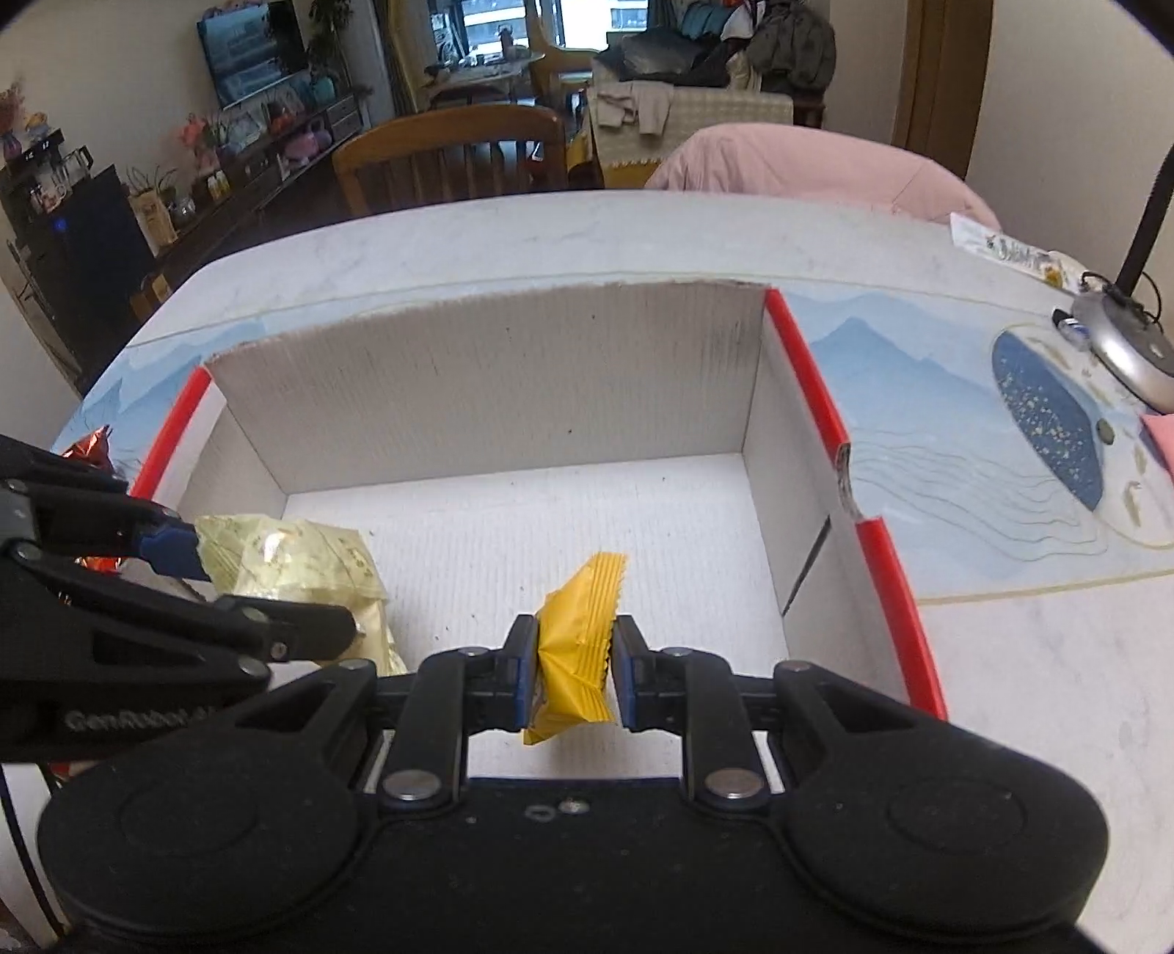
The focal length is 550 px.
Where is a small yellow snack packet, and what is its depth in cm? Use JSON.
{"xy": [580, 646], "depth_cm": 13.9}
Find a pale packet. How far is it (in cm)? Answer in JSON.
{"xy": [309, 566], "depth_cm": 15.6}
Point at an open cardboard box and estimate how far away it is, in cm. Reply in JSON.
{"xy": [514, 368], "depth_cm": 24.4}
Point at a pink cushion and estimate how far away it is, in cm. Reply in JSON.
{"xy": [800, 169], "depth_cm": 57.9}
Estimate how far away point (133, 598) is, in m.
0.086
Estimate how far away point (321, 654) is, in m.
0.147
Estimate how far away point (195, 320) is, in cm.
47.7
